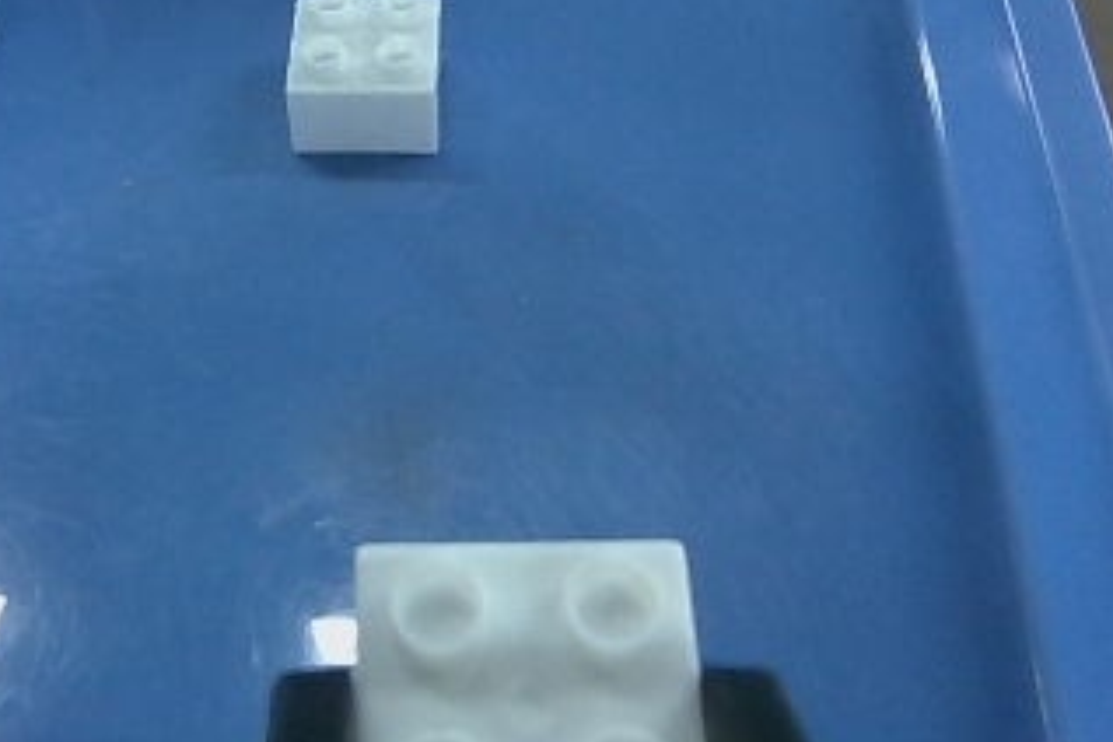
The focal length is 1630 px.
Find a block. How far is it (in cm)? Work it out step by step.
Location: (526, 677)
Opposite edges: (355, 738), (701, 738)
Span in the image = 701 - 355 = 346 px
True span ≈ 3.1 cm
Depth = focal length · true span / span in the image = 1630 · 3.1 / 346 = 14.6 cm
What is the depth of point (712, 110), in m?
0.35
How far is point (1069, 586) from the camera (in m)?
0.27
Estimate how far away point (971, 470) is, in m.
0.29
